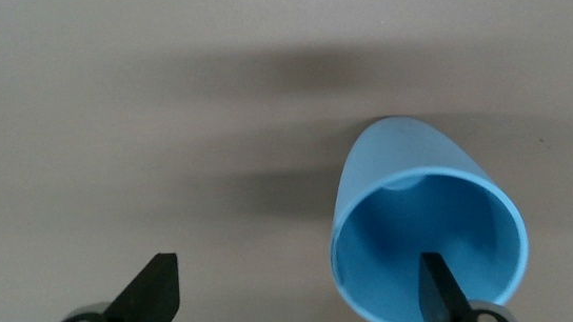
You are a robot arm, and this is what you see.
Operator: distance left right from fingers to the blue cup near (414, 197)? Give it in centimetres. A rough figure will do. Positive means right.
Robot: 7
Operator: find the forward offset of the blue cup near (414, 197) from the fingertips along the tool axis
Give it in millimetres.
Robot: 96
